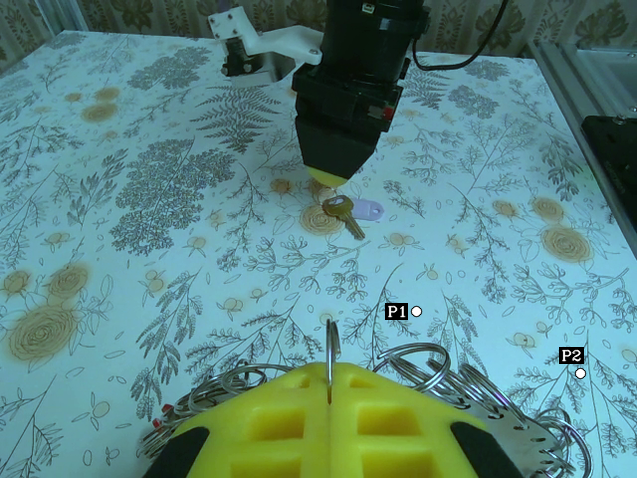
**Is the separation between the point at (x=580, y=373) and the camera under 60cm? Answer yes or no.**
Yes

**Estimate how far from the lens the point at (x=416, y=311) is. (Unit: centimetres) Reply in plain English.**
That's 27.6cm.

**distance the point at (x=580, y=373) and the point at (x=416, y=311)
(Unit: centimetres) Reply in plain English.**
Somewhere around 10.9cm.

